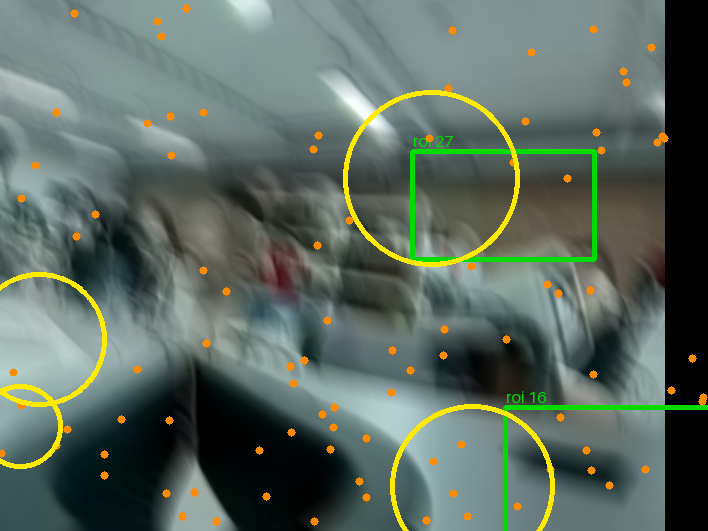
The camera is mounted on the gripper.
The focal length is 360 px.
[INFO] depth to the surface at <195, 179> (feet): 16.5
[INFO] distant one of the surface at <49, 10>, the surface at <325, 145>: surface at <325, 145>
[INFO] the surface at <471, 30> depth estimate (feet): 7.9
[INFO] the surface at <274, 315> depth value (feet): 9.3
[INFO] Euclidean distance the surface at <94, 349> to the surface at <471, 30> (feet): 13.0
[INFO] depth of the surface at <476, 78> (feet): 10.2
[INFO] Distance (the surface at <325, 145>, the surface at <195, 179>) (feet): 6.6
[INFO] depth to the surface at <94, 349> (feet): 9.0
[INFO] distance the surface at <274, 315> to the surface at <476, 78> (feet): 8.7
